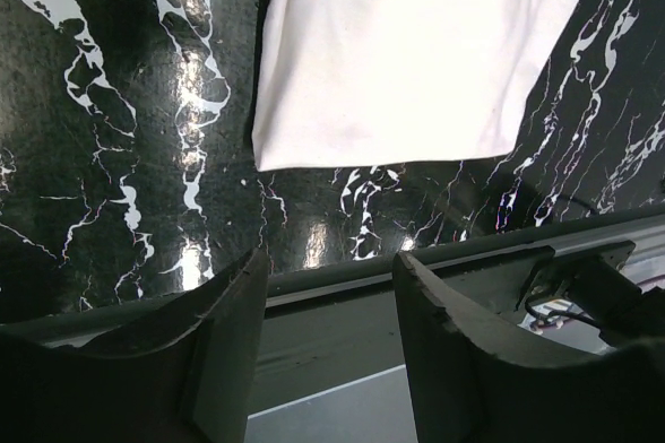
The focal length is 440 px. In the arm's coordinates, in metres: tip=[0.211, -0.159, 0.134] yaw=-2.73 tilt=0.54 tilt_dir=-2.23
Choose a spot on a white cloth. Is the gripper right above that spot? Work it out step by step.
White cloth: pixel (411, 36)
Spot straight below the gripper: (226, 117)
Error right in the picture ~ 0.100 m
Error up in the picture ~ 0.037 m
Picture right, in the arm's axes = (cos(yaw), sin(yaw)) = (cos(-2.73), sin(-2.73)) = (-0.916, -0.400)
Picture up, in the arm's axes = (-sin(yaw), cos(yaw)) = (0.400, -0.916)
Move = error right * picture right + error up * picture up = 0.100 * (-0.916, -0.400) + 0.037 * (0.400, -0.916) = (-0.077, -0.074) m
Target = tip + move = (0.211, -0.159) + (-0.077, -0.074) = (0.134, -0.233) m
Length of the move = sqrt((-0.077)**2 + (-0.074)**2) = 0.107 m
Lined up (within 0.02 m)? 0.107 >= 0.02, so no
